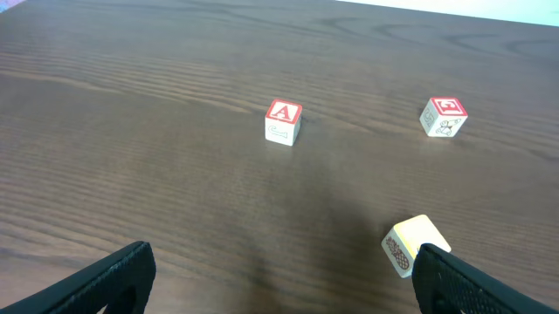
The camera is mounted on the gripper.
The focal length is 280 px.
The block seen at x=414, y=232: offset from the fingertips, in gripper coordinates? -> right 9.5 centimeters; down 6.3 centimeters; forward 8.5 centimeters
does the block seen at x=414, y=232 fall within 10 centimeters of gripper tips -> nope
